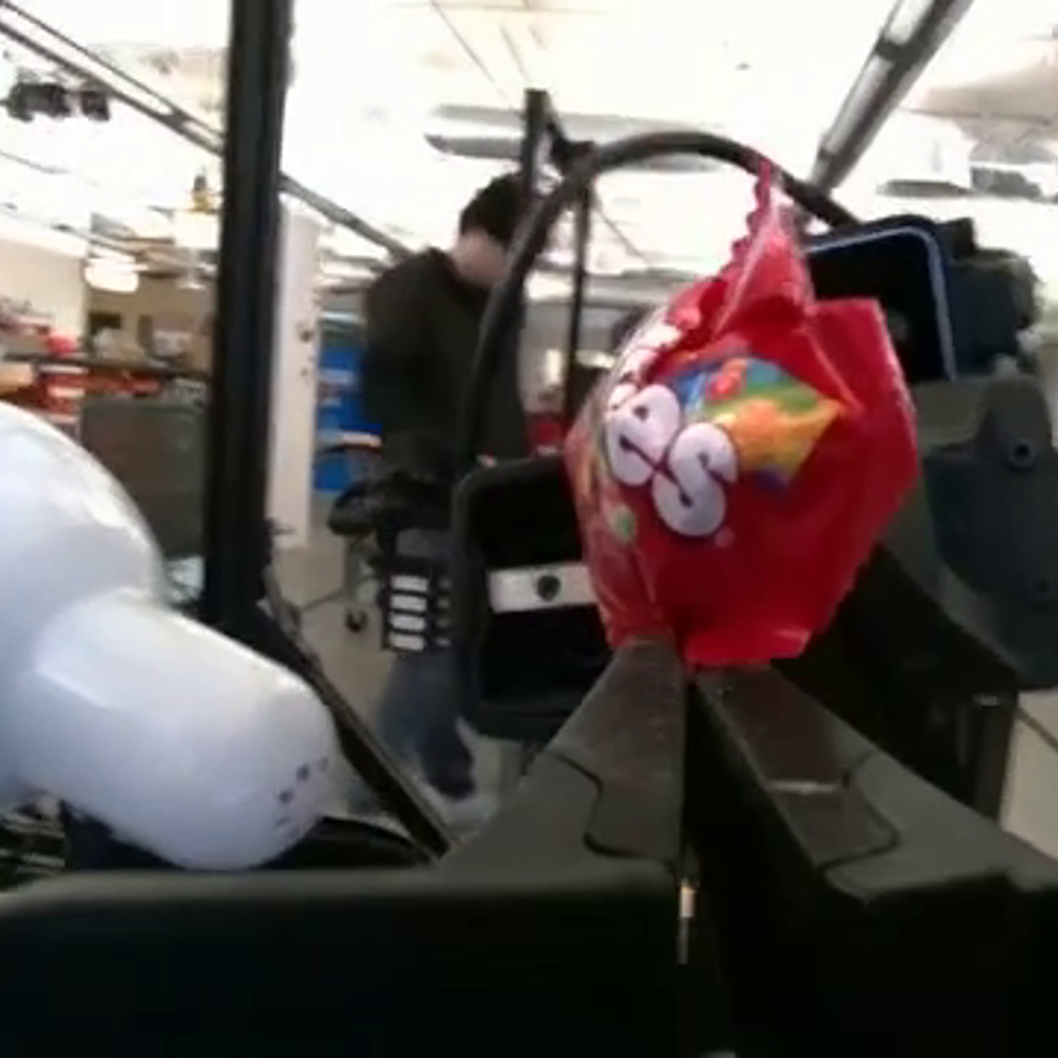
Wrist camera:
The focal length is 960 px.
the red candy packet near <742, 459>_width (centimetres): 3.5
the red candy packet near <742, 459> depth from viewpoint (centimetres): 10.0
